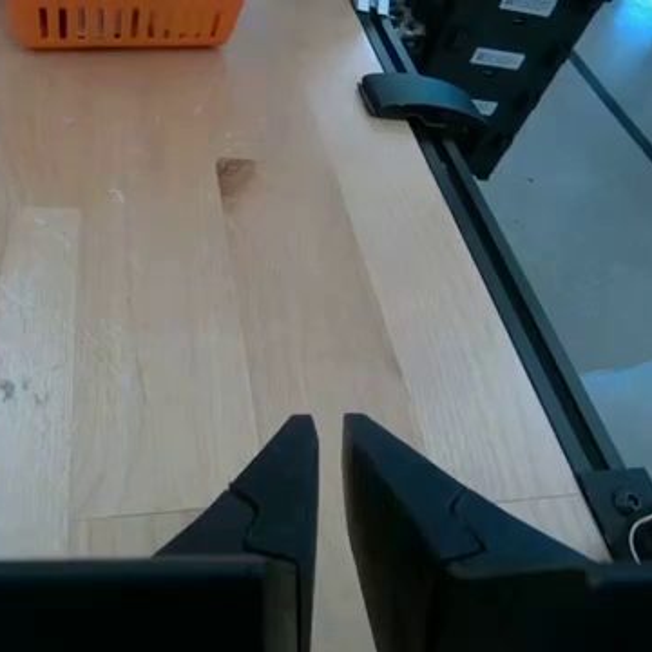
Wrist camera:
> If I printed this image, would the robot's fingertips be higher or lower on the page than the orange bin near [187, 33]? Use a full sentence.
The robot's fingertips are lower in the image.
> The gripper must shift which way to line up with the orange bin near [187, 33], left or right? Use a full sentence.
From the hand's current position, the orange bin near [187, 33] is to the left.
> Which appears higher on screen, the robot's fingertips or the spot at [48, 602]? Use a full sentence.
The robot's fingertips are higher in the picture.
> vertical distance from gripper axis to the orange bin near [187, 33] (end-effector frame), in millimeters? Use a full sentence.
To line the gripper up with the orange bin near [187, 33] in its own frame, it must move 91 mm up.
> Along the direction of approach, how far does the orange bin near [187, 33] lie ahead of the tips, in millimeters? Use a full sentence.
The approach-axis offset between the TCP and the orange bin near [187, 33] is 183 mm.
